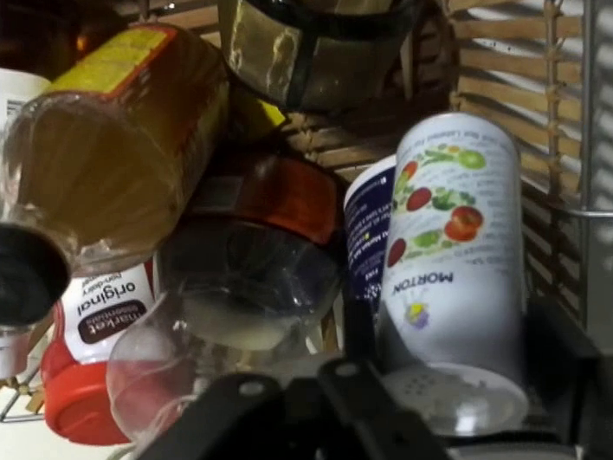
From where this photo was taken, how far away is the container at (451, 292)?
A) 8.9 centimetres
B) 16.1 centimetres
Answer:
B
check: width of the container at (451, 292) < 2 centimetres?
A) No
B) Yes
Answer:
A
